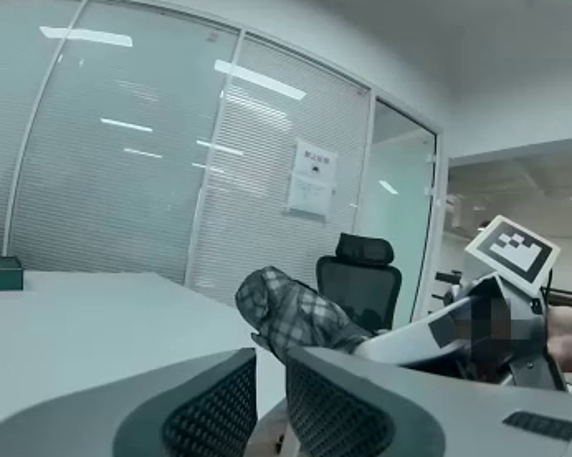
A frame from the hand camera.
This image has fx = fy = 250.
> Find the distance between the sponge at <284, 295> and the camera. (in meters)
I can't answer that: there isn't a sponge in the photo.
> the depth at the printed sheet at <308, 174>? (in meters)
The printed sheet at <308, 174> sits about 1.59 m away.
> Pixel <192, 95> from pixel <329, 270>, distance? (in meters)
Straight line: 1.25 m.
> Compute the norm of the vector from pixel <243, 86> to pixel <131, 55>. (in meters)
0.70 m or so.
